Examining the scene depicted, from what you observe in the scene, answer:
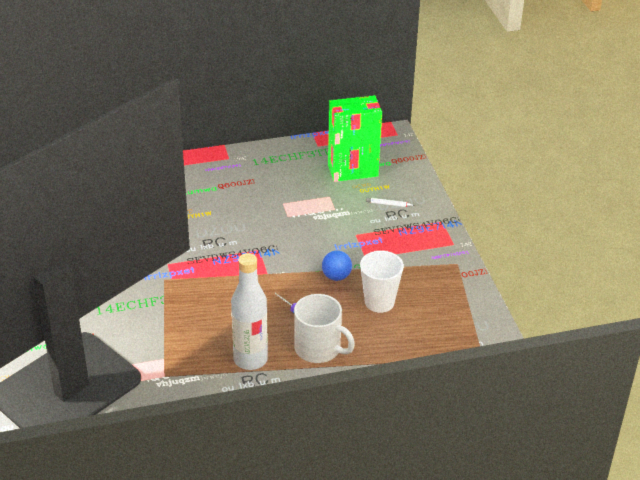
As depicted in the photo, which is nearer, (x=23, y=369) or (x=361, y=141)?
(x=23, y=369)

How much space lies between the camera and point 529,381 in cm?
179.5

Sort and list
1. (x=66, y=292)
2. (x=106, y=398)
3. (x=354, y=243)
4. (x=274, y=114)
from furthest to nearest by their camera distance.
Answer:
(x=274, y=114) → (x=354, y=243) → (x=106, y=398) → (x=66, y=292)

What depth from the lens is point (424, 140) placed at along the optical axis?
4.145 m

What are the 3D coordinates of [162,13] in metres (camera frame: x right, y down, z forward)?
(-0.308, -0.443, 2.448)

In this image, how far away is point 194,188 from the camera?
8.414ft

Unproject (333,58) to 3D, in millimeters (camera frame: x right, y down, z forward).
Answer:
(28, -380, 2618)

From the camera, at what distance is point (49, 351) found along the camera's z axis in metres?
2.042

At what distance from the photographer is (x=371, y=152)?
8.393 feet

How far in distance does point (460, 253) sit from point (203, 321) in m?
0.522

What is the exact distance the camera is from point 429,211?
99.22 inches

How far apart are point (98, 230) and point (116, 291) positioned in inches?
5.86

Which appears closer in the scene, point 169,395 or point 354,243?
point 169,395

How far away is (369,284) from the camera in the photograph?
2.247 metres

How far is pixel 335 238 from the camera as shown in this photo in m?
2.453

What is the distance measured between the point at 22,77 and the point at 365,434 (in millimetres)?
1116

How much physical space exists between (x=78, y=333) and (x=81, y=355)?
51mm
